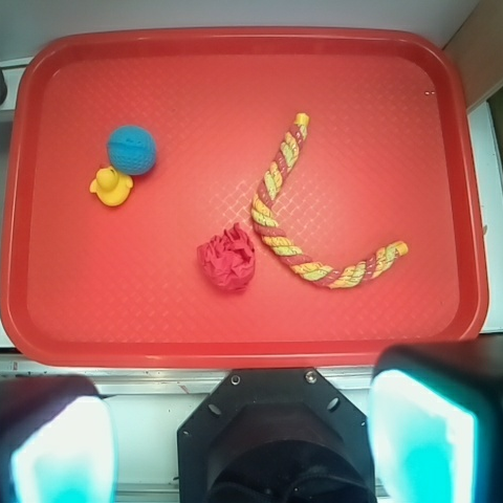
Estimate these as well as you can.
To turn away from the duck, should the wrist camera pan left or right?
=> right
Suppose a camera move to centre the duck is too large. Which side of centre will the duck end up on, right or left?
=> right
